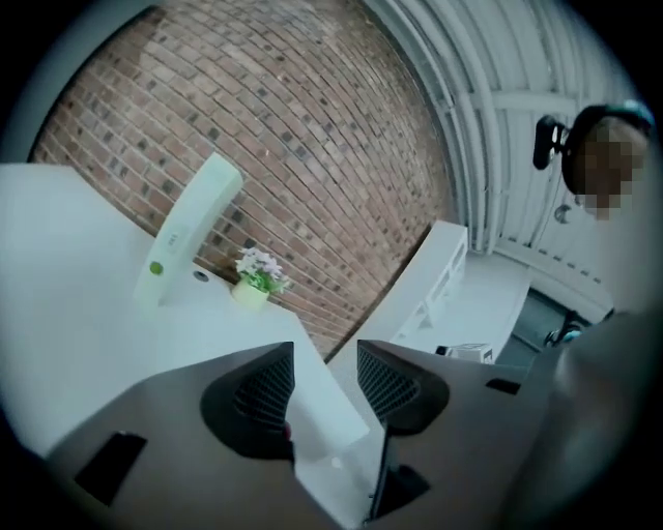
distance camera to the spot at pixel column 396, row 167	808 mm
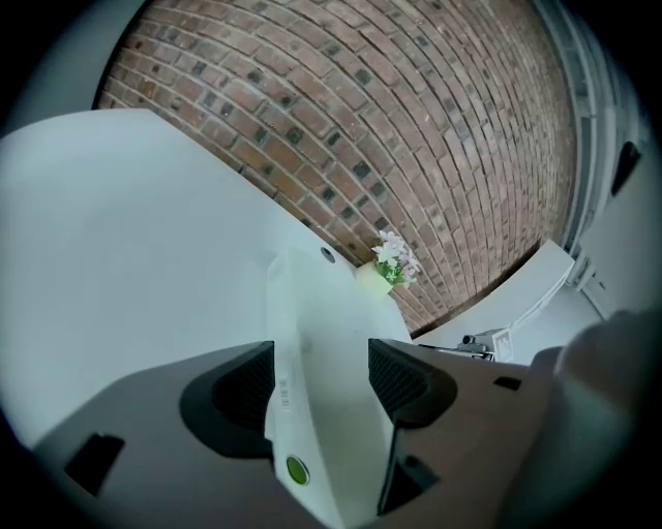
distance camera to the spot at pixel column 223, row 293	168 mm
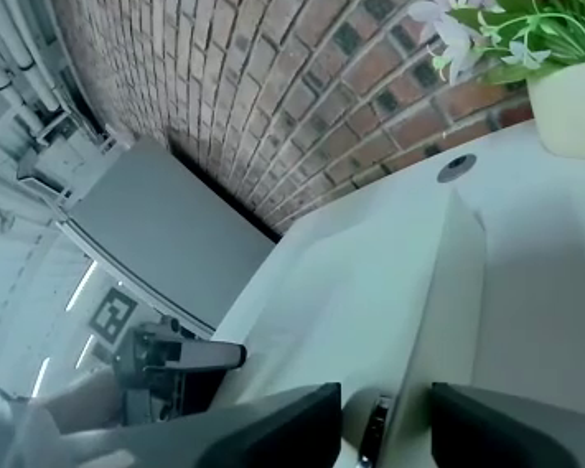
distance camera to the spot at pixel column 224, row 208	1223 mm
